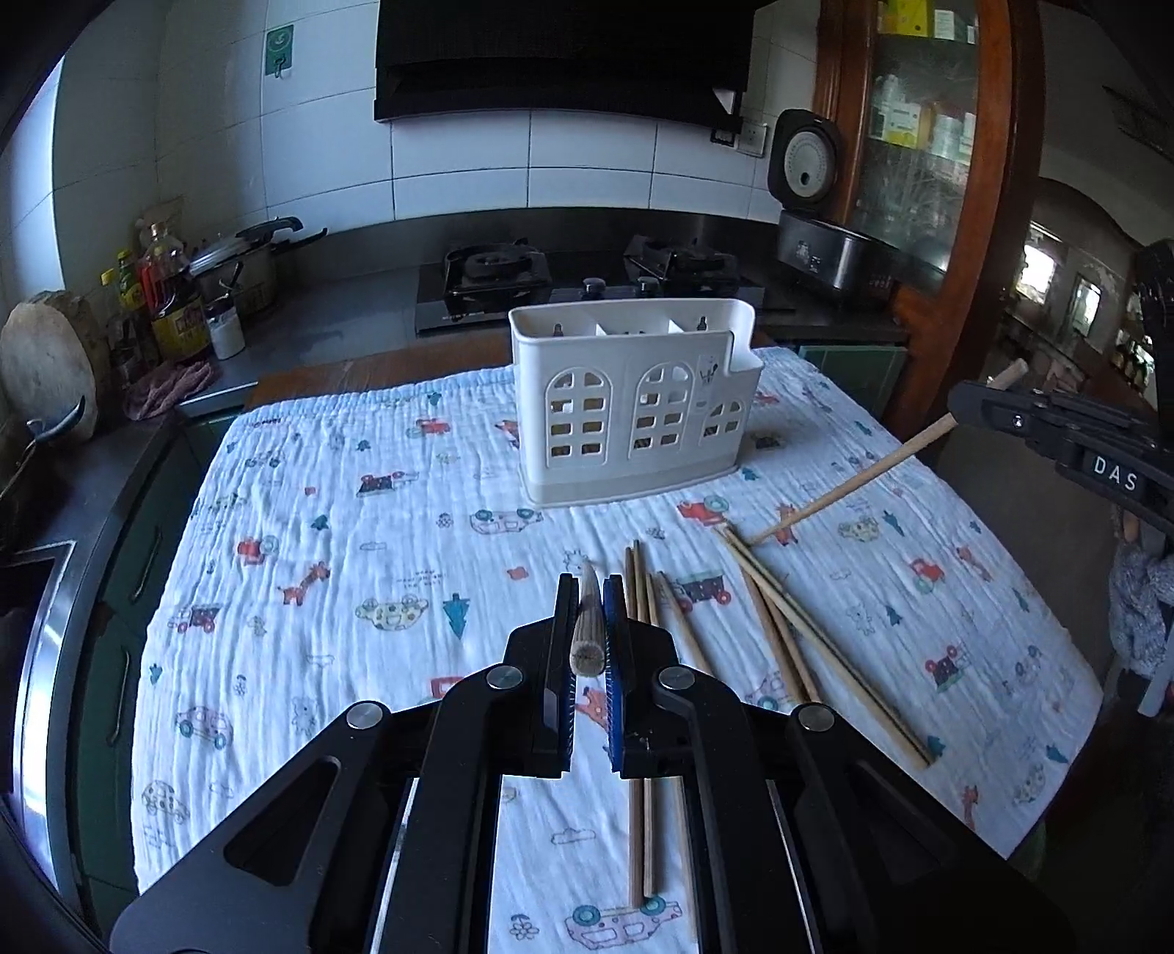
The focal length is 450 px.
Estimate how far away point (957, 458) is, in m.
1.122
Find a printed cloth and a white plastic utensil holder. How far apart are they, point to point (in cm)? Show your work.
Printed cloth: at (329, 573), depth ≈ 29.0 cm
White plastic utensil holder: at (635, 407), depth ≈ 31.4 cm
Offset in the image plane ≈ 25.6 cm
Depth offset = 31.4 − 29.0 = 2.4 cm
Distance = √(offset in the image plane² + depth offset²) = √(25.6² + 2.4²) = 25.7 cm
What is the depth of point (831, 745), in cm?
5.3
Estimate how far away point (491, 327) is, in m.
0.665
